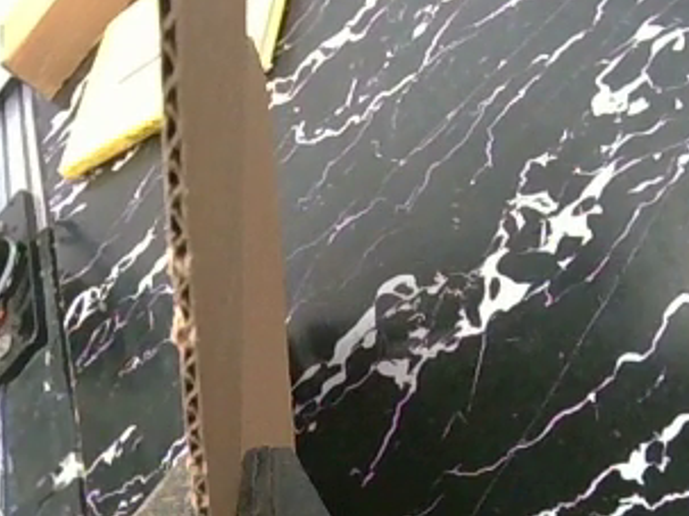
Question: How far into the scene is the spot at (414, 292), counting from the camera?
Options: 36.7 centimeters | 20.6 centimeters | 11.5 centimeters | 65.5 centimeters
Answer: 36.7 centimeters

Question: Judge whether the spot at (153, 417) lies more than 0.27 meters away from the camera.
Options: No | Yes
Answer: Yes

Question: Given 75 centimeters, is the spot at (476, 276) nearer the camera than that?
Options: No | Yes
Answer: Yes

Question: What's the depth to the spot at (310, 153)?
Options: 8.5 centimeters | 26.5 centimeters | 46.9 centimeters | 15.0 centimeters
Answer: 46.9 centimeters

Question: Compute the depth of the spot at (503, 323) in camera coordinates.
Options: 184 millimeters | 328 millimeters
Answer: 328 millimeters

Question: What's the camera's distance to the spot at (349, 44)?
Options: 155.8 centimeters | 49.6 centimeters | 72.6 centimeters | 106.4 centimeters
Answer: 49.6 centimeters

